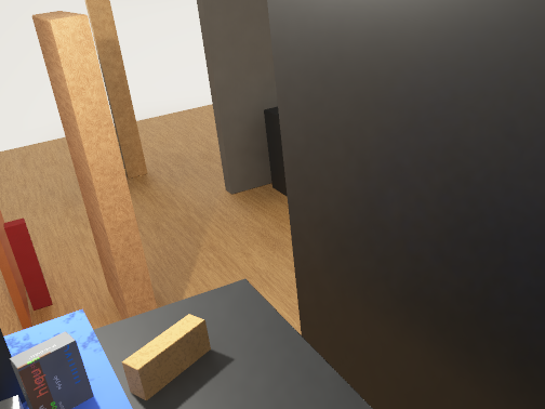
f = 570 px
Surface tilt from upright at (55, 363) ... 0 degrees
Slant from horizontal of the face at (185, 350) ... 90 degrees
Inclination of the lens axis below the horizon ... 23 degrees
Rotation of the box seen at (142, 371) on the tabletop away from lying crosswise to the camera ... 53 degrees
